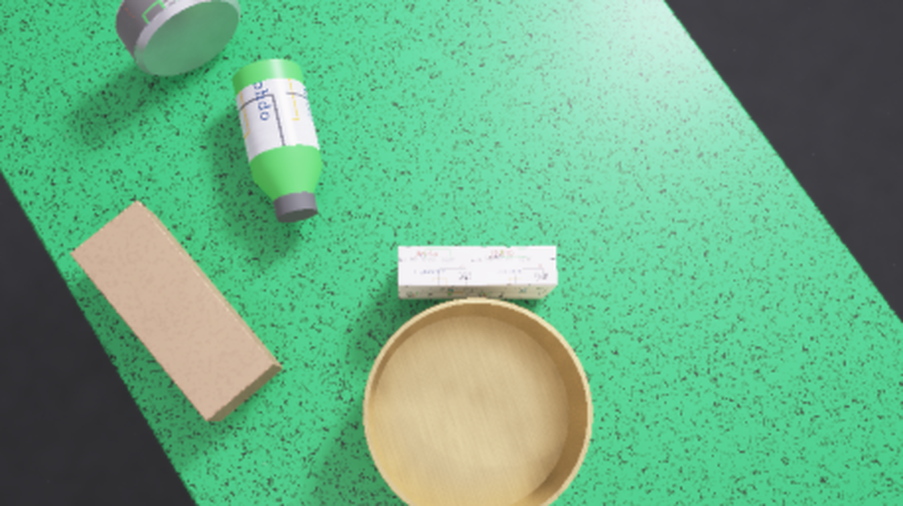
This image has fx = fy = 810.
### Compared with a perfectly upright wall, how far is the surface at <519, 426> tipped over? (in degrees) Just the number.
90

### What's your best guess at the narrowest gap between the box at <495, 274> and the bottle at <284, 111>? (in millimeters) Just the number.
66

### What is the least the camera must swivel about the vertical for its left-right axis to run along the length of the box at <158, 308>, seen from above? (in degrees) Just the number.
49

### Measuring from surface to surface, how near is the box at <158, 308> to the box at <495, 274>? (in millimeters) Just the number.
98

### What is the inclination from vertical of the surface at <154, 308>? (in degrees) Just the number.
90

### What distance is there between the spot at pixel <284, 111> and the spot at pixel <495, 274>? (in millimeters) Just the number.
187

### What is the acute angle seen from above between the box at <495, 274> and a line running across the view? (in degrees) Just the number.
1

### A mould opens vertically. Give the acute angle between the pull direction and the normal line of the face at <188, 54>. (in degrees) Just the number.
90

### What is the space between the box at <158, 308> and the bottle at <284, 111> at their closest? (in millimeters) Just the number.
65

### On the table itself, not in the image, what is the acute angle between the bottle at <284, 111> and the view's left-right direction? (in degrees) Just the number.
76

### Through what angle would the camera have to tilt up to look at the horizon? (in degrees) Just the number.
78

